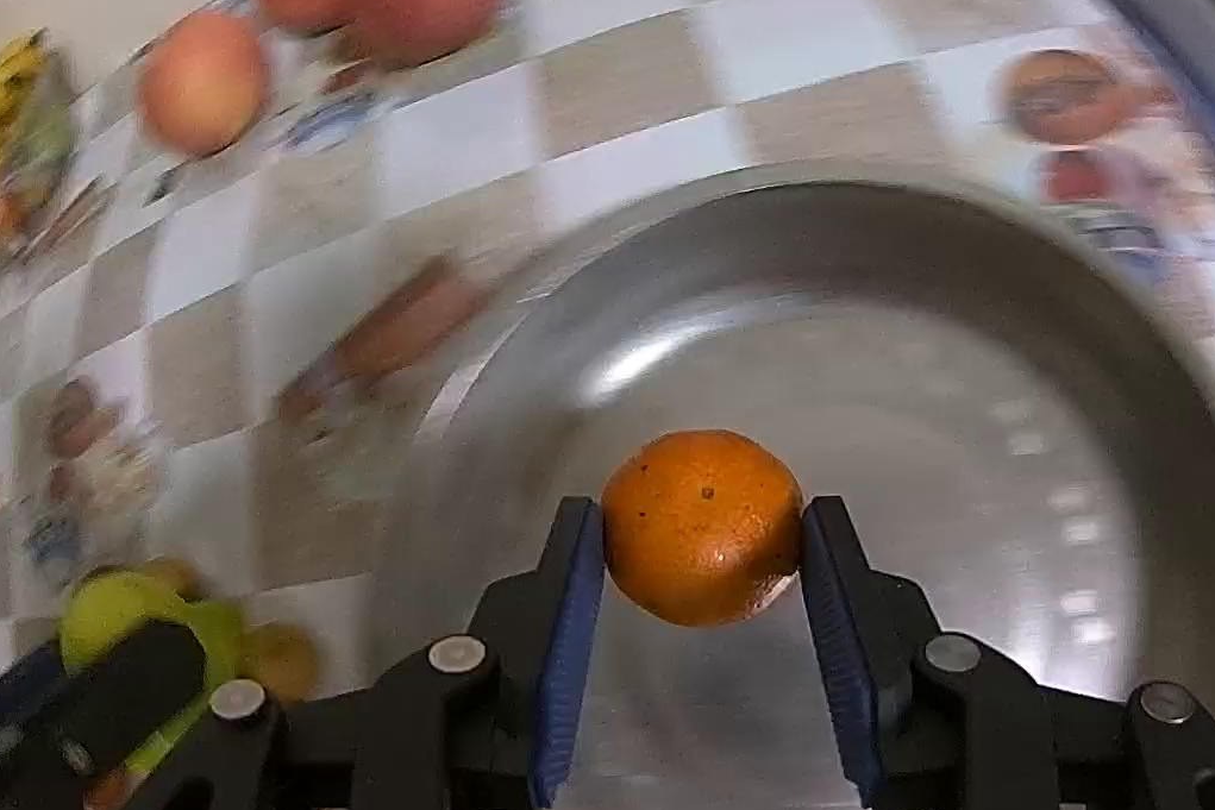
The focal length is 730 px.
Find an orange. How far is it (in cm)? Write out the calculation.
Location: (700, 509)
Endpoints: (698, 430), (707, 625)
Size in pixels = sqrt((707 - 698)^2 + (625 - 430)^2) = 195 px
Actual size: about 3.4 cm
Depth = focal length * actual size / size in pixels = 730 * 3.4 / 195 = 12.7 cm
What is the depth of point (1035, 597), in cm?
17.1
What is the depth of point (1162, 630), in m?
0.155
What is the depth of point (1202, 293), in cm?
19.1
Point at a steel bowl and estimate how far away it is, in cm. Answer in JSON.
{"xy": [1025, 445], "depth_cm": 18.6}
